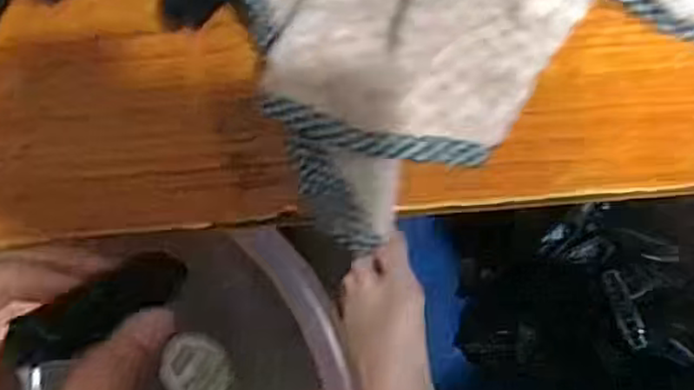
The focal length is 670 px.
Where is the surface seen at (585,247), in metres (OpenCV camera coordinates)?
(0.231, 0.054, 0.629)

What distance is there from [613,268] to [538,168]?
1.501 ft

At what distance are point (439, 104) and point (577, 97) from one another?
4.3 cm

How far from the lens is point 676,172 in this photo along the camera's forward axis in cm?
19.0

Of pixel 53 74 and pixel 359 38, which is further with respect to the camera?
pixel 53 74

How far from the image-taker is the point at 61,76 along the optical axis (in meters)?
0.268

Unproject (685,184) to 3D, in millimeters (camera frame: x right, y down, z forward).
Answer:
(103, -2, 189)

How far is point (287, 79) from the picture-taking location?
21.2 cm

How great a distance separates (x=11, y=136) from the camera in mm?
279

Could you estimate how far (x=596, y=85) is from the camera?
195 millimetres

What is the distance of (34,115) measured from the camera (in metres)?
0.274

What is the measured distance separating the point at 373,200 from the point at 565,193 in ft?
0.203

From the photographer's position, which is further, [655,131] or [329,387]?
[329,387]

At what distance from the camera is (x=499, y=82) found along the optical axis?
201 mm

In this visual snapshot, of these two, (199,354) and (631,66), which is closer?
(631,66)

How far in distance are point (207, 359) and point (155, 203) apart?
0.368 meters

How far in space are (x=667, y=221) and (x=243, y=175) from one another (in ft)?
1.613

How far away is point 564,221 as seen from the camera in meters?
0.642

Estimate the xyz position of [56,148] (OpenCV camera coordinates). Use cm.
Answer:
(-10.0, -1.9, 27.4)

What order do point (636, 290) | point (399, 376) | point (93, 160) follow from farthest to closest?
point (636, 290), point (399, 376), point (93, 160)

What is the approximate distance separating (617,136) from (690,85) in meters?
0.028

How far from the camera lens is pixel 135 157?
26.4 cm

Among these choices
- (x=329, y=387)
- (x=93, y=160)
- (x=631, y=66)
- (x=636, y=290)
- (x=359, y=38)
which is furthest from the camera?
(x=636, y=290)
